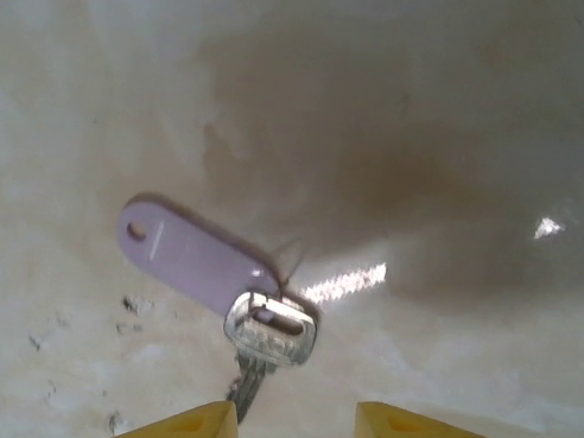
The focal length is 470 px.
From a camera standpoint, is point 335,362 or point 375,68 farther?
point 335,362

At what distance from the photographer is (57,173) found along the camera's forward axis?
0.128 m

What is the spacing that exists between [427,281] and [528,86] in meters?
0.047

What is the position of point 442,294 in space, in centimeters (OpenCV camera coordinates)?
(3.6, 1.8, 11.0)

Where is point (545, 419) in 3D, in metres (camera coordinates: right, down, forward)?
(0.065, 0.051, 0.115)

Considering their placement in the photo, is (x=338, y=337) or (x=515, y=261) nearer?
(x=515, y=261)

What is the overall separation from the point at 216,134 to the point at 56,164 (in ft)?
0.160

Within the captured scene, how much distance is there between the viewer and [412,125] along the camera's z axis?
0.098 metres

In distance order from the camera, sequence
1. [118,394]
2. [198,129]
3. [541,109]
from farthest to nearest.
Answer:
[118,394] > [198,129] > [541,109]

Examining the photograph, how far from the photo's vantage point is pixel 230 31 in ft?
0.332

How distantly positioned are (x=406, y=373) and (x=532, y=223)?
0.050m

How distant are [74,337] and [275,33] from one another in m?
0.115

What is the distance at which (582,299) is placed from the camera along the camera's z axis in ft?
0.332

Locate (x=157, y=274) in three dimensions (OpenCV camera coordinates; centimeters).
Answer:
(-3.8, 1.6, 13.1)

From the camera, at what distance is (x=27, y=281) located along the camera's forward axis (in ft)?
0.482

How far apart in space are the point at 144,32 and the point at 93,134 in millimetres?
30

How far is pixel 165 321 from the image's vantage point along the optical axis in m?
0.137

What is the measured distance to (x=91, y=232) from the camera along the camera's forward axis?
13.2 cm

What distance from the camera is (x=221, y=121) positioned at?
10.9 cm

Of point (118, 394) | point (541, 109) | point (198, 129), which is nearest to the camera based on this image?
point (541, 109)

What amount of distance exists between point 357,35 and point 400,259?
50 mm

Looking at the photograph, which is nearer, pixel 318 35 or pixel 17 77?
pixel 318 35

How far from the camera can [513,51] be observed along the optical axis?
0.290 ft
